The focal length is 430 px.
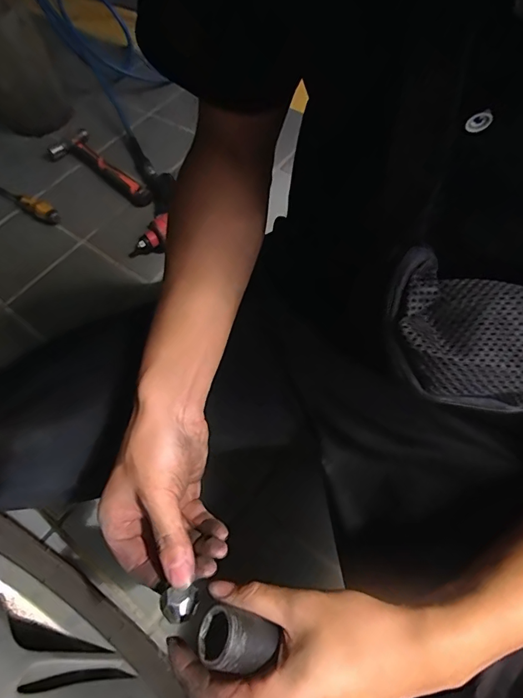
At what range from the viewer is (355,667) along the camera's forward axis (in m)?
0.215

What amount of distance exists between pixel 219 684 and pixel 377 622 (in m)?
0.091

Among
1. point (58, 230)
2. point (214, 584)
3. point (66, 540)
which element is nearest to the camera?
point (214, 584)

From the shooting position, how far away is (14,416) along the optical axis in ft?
1.207

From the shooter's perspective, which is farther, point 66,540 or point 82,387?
point 66,540

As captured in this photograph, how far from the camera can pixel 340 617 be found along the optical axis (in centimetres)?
23.0

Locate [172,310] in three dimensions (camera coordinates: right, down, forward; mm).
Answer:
(-66, -29, 319)

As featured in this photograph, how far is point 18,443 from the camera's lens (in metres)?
0.369

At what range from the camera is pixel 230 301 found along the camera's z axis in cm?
35.0

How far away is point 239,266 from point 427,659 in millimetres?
287

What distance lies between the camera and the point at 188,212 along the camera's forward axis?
13.70 inches

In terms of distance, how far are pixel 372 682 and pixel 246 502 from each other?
1.459ft

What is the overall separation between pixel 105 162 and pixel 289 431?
84.1 centimetres

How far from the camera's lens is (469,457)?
0.344 m

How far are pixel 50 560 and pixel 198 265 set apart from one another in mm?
363

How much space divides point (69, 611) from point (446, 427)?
15.68 inches

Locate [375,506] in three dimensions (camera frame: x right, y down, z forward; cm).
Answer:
(10.0, 13.9, 37.0)

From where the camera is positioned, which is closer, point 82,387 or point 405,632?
point 405,632

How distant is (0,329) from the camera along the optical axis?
2.765 feet

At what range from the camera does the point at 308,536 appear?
0.579 meters

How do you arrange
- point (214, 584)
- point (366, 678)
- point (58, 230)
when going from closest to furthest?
point (366, 678), point (214, 584), point (58, 230)

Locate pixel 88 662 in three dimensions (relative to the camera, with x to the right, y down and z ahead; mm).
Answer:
(-146, 265, 355)
